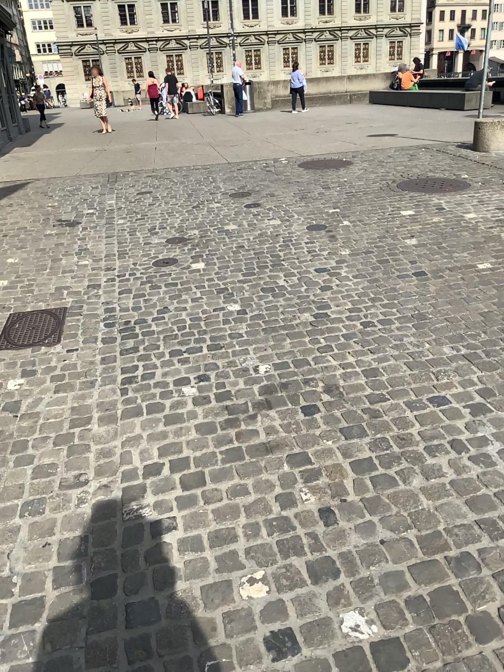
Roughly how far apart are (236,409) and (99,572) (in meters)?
0.95

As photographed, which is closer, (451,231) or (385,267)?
(385,267)

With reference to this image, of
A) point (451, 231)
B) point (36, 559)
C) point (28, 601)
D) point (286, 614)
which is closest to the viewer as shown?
point (286, 614)

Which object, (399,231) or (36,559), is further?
(399,231)

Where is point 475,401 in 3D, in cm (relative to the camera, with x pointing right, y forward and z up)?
(99, 246, -32)

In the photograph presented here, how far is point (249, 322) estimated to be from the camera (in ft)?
10.9

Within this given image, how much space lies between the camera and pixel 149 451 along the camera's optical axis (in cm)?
232

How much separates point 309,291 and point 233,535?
205 centimetres

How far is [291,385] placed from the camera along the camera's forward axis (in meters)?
2.68

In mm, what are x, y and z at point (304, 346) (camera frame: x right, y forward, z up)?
(289, 3014, -96)

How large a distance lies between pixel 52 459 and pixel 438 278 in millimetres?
2639

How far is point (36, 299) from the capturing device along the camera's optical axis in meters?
3.80

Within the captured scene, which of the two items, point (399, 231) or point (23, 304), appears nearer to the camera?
point (23, 304)

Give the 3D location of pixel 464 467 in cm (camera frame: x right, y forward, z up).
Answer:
(80, 209, -52)

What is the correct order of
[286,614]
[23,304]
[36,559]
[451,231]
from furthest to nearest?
1. [451,231]
2. [23,304]
3. [36,559]
4. [286,614]

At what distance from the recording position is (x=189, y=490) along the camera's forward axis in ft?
6.90

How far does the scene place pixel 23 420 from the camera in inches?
100

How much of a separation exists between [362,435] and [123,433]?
1025mm

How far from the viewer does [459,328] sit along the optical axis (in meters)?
3.06

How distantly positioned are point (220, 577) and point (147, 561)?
0.26 meters

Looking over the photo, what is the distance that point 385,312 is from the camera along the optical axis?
3.31 meters

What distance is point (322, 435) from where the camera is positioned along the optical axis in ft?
7.66

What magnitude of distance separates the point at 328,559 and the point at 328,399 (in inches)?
35.4
